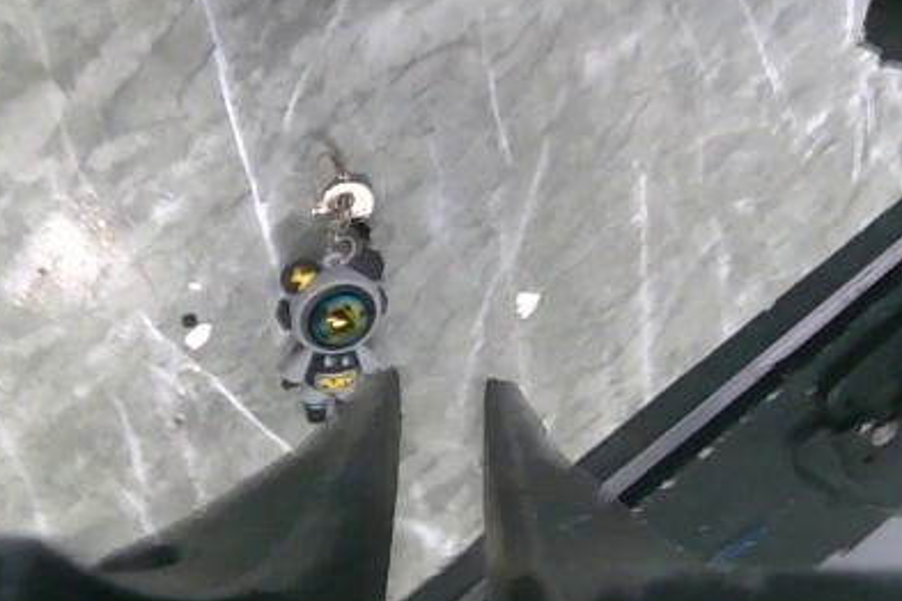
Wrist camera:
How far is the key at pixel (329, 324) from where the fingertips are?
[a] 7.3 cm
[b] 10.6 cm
b
